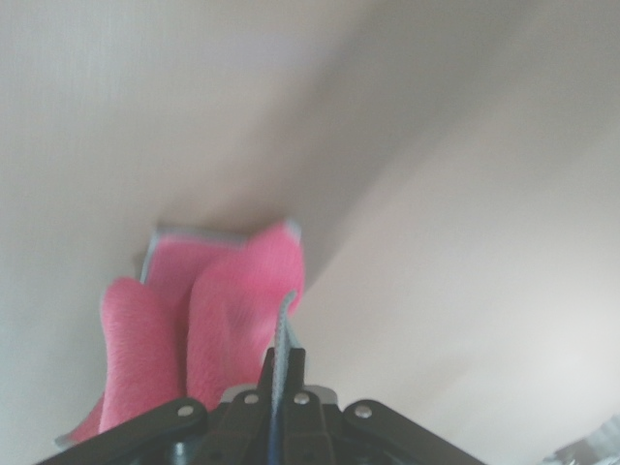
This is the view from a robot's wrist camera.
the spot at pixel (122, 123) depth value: 206 mm
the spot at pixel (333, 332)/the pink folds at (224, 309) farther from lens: The spot at pixel (333, 332)
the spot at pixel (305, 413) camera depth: 109 mm
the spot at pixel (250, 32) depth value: 191 mm
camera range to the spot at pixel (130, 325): 179 mm
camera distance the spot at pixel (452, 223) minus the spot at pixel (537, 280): -55 mm
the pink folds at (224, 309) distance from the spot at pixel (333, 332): 164 mm
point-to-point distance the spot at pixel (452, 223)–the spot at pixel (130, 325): 227 mm
